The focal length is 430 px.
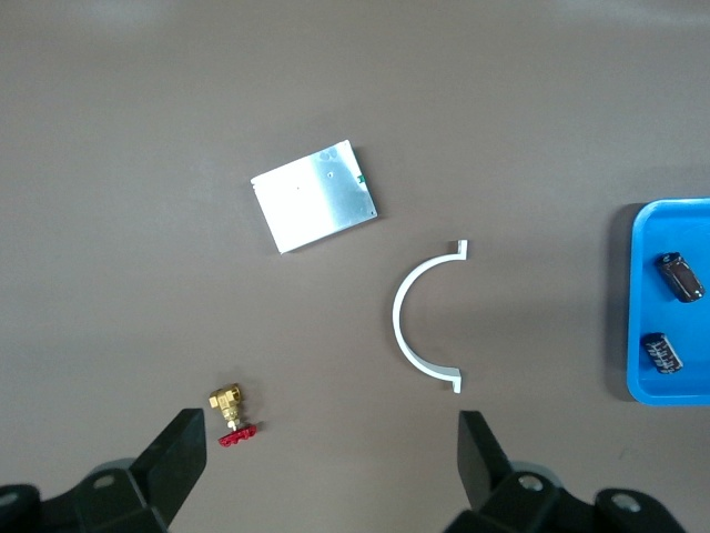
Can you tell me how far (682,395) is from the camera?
544mm

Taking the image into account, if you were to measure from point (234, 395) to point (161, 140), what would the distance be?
1.160 ft

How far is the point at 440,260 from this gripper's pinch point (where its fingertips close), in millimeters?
402

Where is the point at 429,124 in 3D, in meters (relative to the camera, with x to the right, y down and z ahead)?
(0.091, -0.188, 0.550)

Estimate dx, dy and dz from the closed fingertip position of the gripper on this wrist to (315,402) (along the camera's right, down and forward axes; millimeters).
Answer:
(-49, 118, 428)

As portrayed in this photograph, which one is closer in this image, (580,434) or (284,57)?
(284,57)

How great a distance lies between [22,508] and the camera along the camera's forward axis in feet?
0.31

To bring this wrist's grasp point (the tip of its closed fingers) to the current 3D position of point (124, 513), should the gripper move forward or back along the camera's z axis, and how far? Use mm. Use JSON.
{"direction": "back", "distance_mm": 76}

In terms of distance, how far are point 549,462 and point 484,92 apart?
505 millimetres

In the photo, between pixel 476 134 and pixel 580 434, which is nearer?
pixel 476 134

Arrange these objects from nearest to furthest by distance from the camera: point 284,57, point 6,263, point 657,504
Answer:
point 657,504 < point 284,57 < point 6,263

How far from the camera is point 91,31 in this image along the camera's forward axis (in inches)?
21.69

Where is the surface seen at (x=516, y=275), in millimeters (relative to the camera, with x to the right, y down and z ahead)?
(208, 6, 566)

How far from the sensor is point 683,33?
530 mm

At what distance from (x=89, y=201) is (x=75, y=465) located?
14.87 inches

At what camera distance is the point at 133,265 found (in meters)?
0.58

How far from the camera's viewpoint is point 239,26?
1.788 feet

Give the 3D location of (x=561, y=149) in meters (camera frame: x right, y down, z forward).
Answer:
(0.261, -0.156, 0.548)

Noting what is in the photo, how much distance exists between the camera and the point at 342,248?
0.57m

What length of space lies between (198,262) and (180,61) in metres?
0.26

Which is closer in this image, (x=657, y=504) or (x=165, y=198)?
(x=657, y=504)

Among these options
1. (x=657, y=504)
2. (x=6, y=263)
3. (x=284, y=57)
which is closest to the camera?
(x=657, y=504)

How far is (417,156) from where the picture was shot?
0.56 meters

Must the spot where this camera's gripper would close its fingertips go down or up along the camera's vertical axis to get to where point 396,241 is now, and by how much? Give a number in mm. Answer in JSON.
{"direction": "up", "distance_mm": 101}

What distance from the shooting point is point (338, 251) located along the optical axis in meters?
0.57

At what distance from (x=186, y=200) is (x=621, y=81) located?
57.9cm

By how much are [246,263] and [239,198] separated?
3.43 inches
